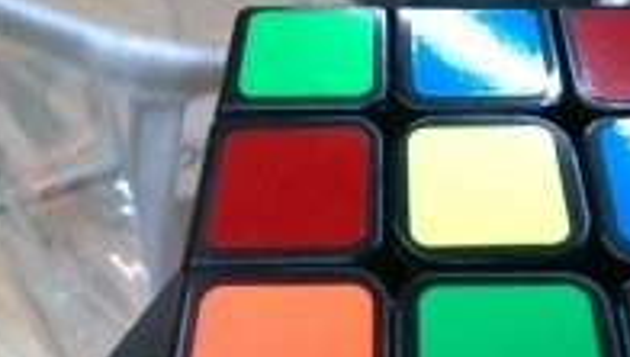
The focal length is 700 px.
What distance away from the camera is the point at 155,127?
13.2 centimetres

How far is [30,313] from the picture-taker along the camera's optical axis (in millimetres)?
344

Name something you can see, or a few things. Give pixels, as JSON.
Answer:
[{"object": "puzzle cube", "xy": [490, 242]}, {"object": "clear bag", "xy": [117, 62]}]

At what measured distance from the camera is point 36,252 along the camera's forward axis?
0.375 m

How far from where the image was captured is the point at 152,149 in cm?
13.4

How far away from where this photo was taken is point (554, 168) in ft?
0.235

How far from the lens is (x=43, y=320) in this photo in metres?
0.340

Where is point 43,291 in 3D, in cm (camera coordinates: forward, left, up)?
(35.5, 13.1, -5.6)

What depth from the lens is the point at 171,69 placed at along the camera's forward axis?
0.409 feet

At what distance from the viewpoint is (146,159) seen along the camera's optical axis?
13.6 cm
